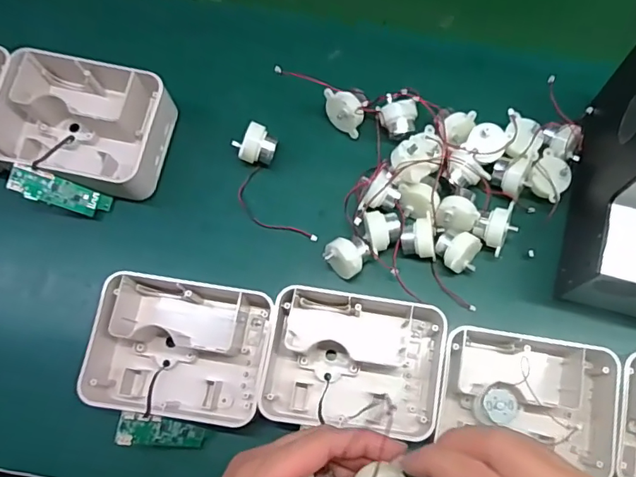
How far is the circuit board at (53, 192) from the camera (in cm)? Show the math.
Edges: (7, 177), (110, 209)
True size ≈ 8.7 cm
Size in pixels = √((110 − 7)² + (209 − 177)²) = 108 px
Focal length ≈ 500 px
Depth = focal length × true size / size in pixels = 500 × 8.7 / 108 = 40.3 cm
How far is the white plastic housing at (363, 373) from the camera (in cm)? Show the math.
Edges: (269, 351), (440, 377)
True size ≈ 13.3 cm
Size in pixels = √((440 − 269)² + (377 − 351)²) = 173 px
Depth = focal length × true size / size in pixels = 500 × 13.3 / 173 = 38.4 cm
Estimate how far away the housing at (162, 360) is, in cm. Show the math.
Edges: (90, 337), (265, 363)
True size ≈ 13.3 cm
Size in pixels = √((265 − 90)² + (363 − 337)²) = 177 px
Depth = focal length × true size / size in pixels = 500 × 13.3 / 177 = 37.6 cm
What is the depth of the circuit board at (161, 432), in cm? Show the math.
Edges: (115, 430), (206, 438)
True size ≈ 6.6 cm
Size in pixels = √((206 − 115)² + (438 − 430)²) = 91 px
Depth = focal length × true size / size in pixels = 500 × 6.6 / 91 = 36.3 cm
